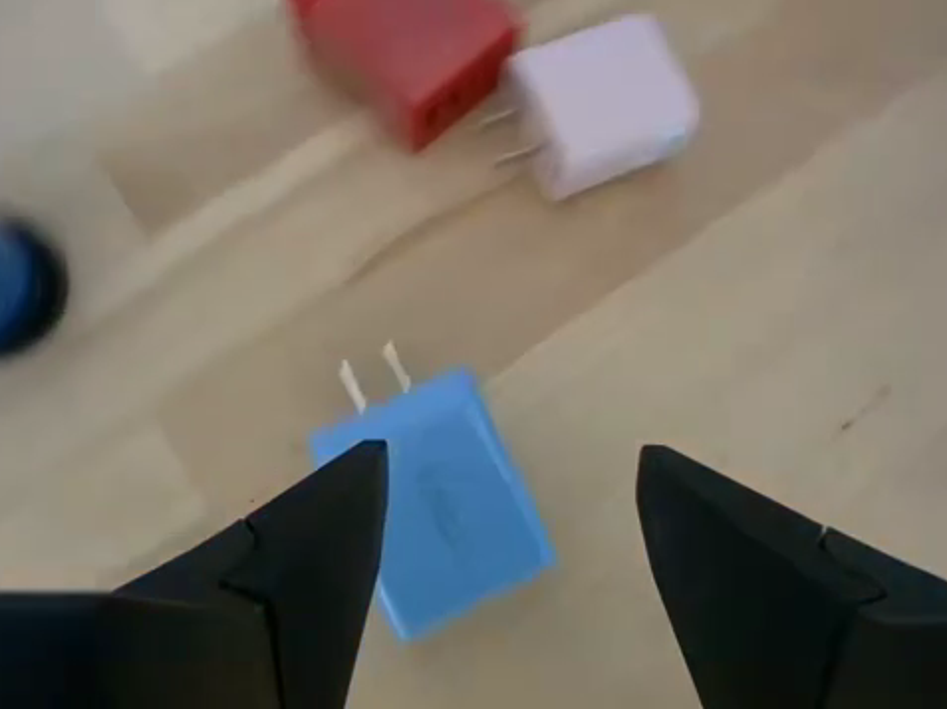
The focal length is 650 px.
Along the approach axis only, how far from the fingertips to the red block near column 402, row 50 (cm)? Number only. 10.4
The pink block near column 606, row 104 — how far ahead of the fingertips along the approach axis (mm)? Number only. 100
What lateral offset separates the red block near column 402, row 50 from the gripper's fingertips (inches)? left 1.0
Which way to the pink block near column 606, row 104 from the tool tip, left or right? right
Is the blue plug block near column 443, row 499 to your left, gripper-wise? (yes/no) yes
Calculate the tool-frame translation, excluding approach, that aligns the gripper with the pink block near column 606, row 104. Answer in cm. right 3.4; up 6.1
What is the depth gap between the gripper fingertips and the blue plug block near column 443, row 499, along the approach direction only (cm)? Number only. 4.0
